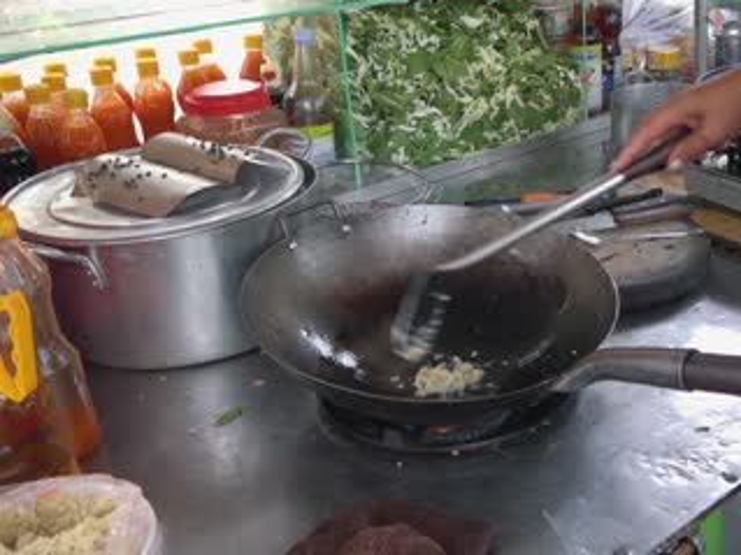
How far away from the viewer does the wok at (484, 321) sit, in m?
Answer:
approx. 1.486 meters
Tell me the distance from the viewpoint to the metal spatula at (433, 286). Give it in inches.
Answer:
approx. 58.5 inches
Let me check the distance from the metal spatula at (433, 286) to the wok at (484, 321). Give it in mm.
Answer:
approx. 63 millimeters
